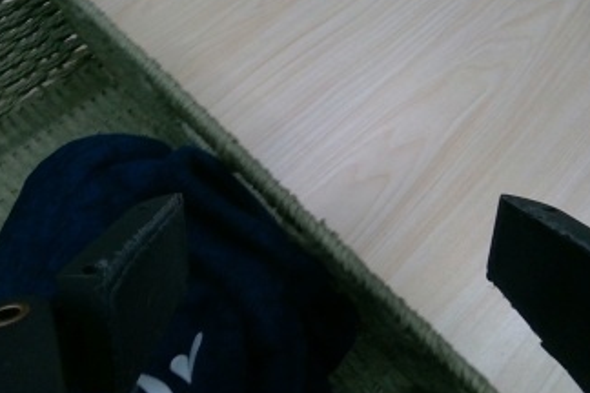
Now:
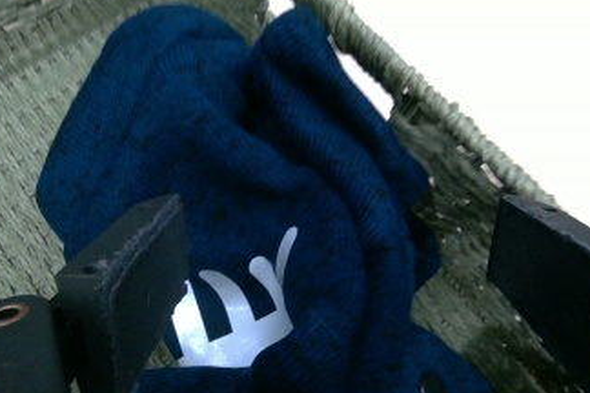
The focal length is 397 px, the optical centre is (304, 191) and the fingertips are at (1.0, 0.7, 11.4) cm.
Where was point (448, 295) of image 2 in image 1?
[377, 358]
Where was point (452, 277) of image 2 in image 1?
[379, 341]
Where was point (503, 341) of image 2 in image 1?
out of view
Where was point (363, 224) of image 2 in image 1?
[252, 332]
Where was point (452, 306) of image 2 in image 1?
[381, 369]
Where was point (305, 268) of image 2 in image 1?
[203, 376]
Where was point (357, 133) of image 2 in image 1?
[249, 247]
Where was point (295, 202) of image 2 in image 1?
[203, 309]
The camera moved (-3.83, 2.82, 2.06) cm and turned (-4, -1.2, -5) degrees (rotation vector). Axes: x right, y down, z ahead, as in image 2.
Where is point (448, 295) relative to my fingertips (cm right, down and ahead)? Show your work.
Match in image 1: (377, 358)
Lens distortion: small
With the camera's turn undone = (377, 358) rotated by (4, 1.2, 5) degrees = (370, 333)
Disparity in x = 370 - 448 = -78 px
Pixels from centre = 370 - 304 = 66 px
Depth = (focal length * move right - pixels from centre * move ahead) / disparity = (397 * (-3.83) - 66 * 2.06) / (-78) = (-1520.51 - 135.96) / (-78) = -1656.47 / (-78) = 21.2 cm
Right of the camera = (x - centre x) * depth / focal length = (448 - 304) * 21.2 / 397 = 7.7 cm
Down from the camera = (y - centre y) * depth / focal length = (295 - 191) * 21.2 / 397 = 5.6 cm
Offset = (right, down, depth) - fingertips = (7.7, 5.6, 21.2) - (1.0, 0.7, 11.4) = (6.7, 4.9, 9.8) cm
Between the fingers? no
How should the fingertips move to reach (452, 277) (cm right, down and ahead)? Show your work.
Match in image 1: (379, 341)
Lens distortion: small
With the camera's turn undone = (379, 341) rotated by (4, 1.2, 5) degrees = (374, 317)
Disparity in x = 374 - 452 = -78 px
Pixels from centre = 374 - 304 = 70 px
Depth = (focal length * move right - pixels from centre * move ahead) / disparity = (397 * (-3.83) - 70 * 2.06) / (-78) = (-1520.51 - 144.2) / (-78) = -1664.71 / (-78) = 21.3 cm
Right of the camera = (x - centre x) * depth / focal length = (452 - 304) * 21.3 / 397 = 7.9 cm
Down from the camera = (y - centre y) * depth / focal length = (277 - 191) * 21.3 / 397 = 4.6 cm
Offset = (right, down, depth) - fingertips = (7.9, 4.6, 21.3) - (1.0, 0.7, 11.4) = (6.9, 3.9, 9.9) cm
Between the fingers? no
